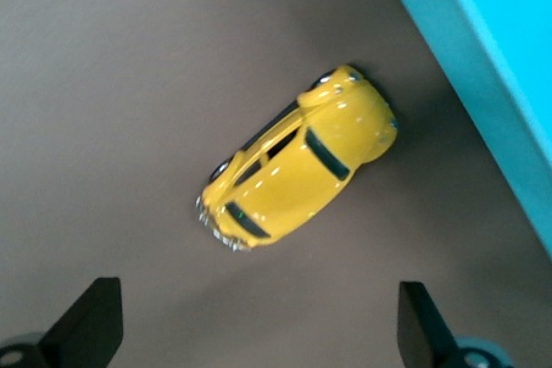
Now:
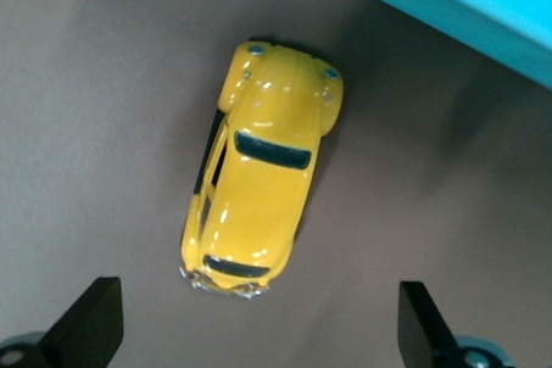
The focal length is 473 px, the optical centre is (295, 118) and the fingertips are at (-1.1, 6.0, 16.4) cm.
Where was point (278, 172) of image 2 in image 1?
[322, 172]
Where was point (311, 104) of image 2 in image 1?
[369, 138]
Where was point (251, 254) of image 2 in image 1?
[265, 218]
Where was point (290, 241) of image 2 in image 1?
[298, 224]
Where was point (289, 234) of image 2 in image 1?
[302, 218]
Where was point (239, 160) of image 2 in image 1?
[300, 148]
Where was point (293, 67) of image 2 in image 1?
[371, 105]
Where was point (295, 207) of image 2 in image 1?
[318, 202]
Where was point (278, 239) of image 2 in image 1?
[292, 218]
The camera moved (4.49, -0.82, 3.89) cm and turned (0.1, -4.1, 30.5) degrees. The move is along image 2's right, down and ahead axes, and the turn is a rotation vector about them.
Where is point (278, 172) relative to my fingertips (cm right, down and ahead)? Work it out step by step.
In image 1: (322, 172)
Lens distortion: small
Without the rotation = (322, 172) rotated by (-0.1, 4.1, -30.5) degrees = (379, 143)
Shift in x = 379 - 278 = 101 px
Pixels from centre = 379 - 295 = 84 px
Depth = (focal length * move right - pixels from centre * move ahead) / shift = (473 * 4.49 - 84 * 3.89) / 101 = (2123.77 - 326.76) / 101 = 1797.01 / 101 = 17.8 cm
Right of the camera = (x - centre x) * depth / focal length = (278 - 295) * 17.8 / 473 = -0.6 cm
Down from the camera = (y - centre y) * depth / focal length = (172 - 118) * 17.8 / 473 = 2.0 cm
Offset = (right, down, depth) - fingertips = (-0.6, 2.0, 17.8) - (-1.1, 6.0, 16.4) = (0.5, -4.0, 1.4) cm
Between the fingers? no
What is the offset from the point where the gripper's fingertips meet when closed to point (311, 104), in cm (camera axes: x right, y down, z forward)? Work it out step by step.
In image 1: (369, 138)
Lens distortion: small
Without the rotation = (369, 138) rotated by (-0.1, 4.1, -30.5) degrees = (403, 89)
Shift in x = 403 - 311 = 92 px
Pixels from centre = 403 - 295 = 108 px
Depth = (focal length * move right - pixels from centre * move ahead) / shift = (473 * 4.49 - 108 * 3.89) / 92 = (2123.77 - 420.12) / 92 = 1703.65 / 92 = 18.5 cm
Right of the camera = (x - centre x) * depth / focal length = (311 - 295) * 18.5 / 473 = 0.6 cm
Down from the camera = (y - centre y) * depth / focal length = (104 - 118) * 18.5 / 473 = -0.5 cm
Offset = (right, down, depth) - fingertips = (0.6, -0.5, 18.5) - (-1.1, 6.0, 16.4) = (1.7, -6.5, 2.1) cm
Between the fingers? no
